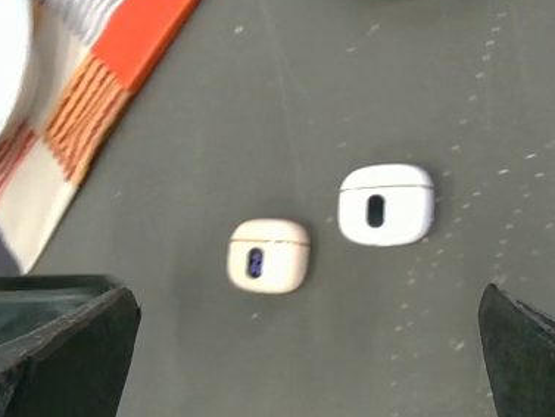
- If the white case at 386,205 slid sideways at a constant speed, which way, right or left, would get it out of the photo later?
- left
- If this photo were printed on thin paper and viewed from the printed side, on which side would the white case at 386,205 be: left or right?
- right
